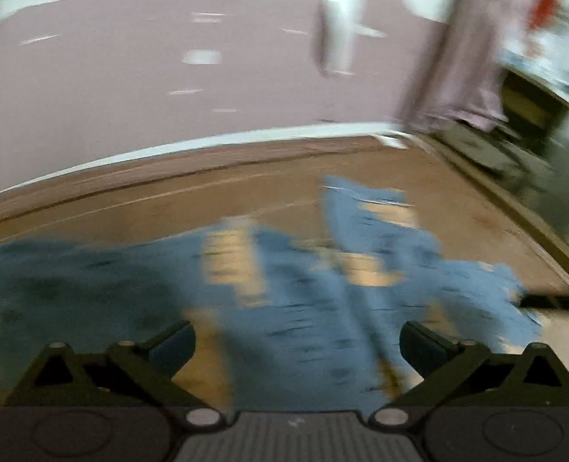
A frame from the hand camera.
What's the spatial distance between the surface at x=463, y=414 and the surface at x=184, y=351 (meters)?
Roughly 0.104m in a straight line.

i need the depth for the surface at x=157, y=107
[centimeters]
That's 38.4cm.

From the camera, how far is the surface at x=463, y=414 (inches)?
2.0in from the camera.

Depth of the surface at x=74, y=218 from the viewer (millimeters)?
Roughly 291mm.

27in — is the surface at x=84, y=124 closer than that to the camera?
Yep.

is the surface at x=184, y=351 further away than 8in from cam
Nope.

